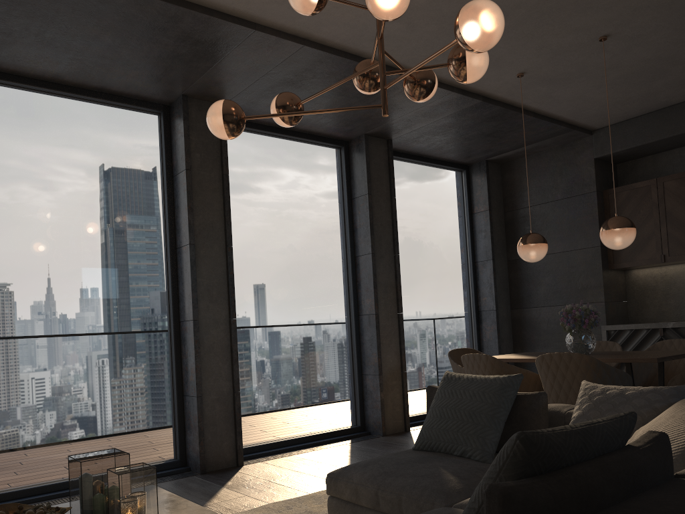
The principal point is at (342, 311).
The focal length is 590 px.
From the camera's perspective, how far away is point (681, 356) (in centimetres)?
385

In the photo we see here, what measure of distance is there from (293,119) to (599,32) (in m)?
2.45

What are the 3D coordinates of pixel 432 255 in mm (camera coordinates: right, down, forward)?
(1040, -645, 6829)

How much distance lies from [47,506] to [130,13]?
2.79 meters

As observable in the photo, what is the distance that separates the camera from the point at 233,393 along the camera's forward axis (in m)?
4.84

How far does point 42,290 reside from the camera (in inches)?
168

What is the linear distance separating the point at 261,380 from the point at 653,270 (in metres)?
4.35

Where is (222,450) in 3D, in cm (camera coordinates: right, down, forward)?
(-97, 112, 475)

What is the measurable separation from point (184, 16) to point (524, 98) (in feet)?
10.3

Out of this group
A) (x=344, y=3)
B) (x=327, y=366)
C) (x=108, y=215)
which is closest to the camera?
(x=344, y=3)

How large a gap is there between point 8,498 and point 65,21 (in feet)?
10.2

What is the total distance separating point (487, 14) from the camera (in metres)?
2.19

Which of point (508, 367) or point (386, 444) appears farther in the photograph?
point (386, 444)

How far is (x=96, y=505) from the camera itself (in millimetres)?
2393

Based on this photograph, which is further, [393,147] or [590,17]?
[393,147]

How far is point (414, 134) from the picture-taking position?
5999 millimetres

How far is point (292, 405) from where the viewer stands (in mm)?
5512

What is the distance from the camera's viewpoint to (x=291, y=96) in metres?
3.27

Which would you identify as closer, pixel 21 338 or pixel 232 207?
pixel 21 338

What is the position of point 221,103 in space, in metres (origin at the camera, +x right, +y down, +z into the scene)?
(-0.58, -0.99, 2.83)

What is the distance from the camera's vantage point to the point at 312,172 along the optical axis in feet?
19.1

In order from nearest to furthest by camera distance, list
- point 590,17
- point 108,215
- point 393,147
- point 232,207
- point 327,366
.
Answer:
point 590,17, point 108,215, point 232,207, point 327,366, point 393,147

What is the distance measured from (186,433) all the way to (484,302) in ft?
13.0
